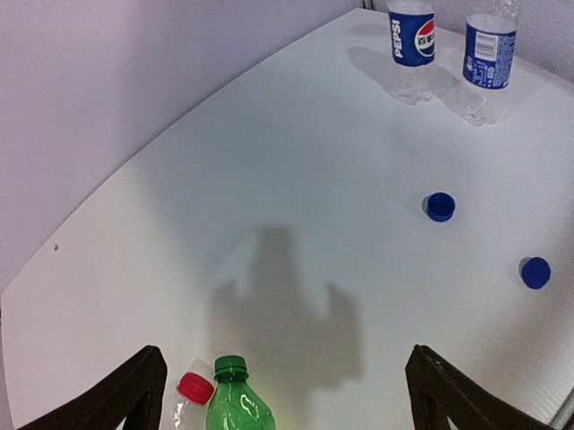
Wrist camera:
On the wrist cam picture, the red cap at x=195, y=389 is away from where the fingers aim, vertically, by 155 mm down.
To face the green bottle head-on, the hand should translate 41 mm left and 153 mm down.
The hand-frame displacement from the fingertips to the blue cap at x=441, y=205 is 163 mm right, 31 mm down and 205 mm forward.
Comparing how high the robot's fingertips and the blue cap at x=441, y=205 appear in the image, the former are lower.
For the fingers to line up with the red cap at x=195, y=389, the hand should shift 80 mm left.
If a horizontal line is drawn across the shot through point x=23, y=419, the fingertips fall above it.
